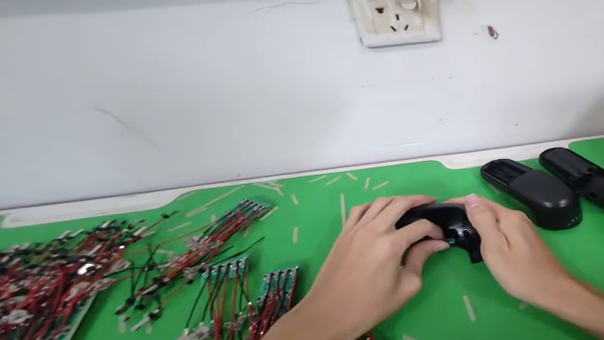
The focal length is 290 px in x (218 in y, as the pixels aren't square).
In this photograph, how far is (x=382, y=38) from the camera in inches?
10.85

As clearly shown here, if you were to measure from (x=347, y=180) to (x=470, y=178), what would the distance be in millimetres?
169

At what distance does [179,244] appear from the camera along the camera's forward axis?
0.453 m

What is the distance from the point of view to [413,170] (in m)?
0.406

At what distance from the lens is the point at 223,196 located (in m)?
0.496

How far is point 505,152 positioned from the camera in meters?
0.365

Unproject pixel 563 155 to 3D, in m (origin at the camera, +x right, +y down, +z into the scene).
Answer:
(0.320, -0.007, 0.295)

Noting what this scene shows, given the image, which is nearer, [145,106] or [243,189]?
[145,106]

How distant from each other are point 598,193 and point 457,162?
187mm

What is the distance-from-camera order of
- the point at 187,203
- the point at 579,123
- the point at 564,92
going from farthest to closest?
the point at 187,203, the point at 579,123, the point at 564,92

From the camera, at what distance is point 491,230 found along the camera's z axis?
0.230 meters

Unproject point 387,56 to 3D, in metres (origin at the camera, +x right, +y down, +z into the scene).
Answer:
(0.079, -0.163, 0.303)

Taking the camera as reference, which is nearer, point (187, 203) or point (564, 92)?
point (564, 92)

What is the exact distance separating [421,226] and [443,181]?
133mm

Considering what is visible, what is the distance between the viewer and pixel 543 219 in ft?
0.886

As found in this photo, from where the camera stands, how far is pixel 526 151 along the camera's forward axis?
1.147 feet

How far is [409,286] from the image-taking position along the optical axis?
26.1cm

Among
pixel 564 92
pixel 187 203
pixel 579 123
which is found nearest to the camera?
pixel 564 92

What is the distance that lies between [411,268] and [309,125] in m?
0.261

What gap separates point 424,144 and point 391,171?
0.073 meters

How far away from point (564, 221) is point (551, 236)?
0.028m

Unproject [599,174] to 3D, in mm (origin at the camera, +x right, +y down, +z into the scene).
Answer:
(339, 28, 261)
